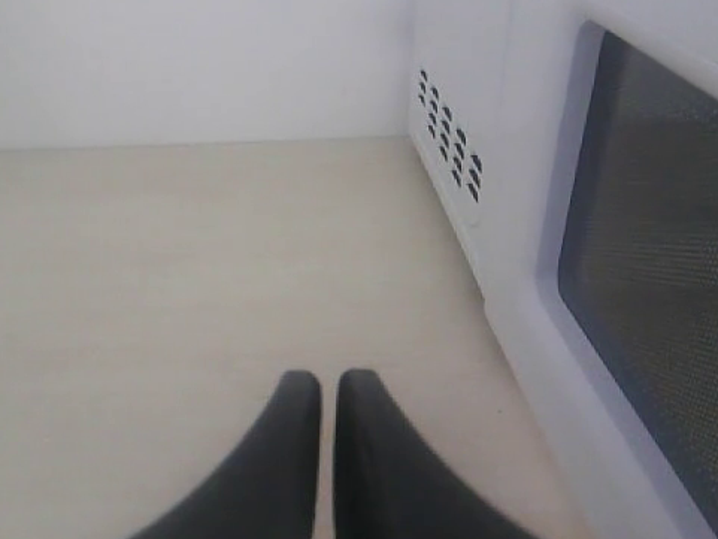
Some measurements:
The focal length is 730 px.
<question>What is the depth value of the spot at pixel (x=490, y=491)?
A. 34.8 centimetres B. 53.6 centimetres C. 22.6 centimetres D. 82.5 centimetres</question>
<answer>A.</answer>
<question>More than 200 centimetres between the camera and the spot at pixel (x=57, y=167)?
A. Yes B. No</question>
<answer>B.</answer>
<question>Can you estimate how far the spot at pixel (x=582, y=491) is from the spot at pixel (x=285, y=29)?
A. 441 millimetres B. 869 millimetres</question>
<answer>A.</answer>
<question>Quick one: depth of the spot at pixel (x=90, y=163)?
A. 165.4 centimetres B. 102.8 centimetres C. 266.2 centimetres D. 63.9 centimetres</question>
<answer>D.</answer>
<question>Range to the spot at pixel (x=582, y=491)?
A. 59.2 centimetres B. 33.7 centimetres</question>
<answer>B.</answer>
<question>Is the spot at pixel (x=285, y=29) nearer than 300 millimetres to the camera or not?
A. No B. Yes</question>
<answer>A.</answer>
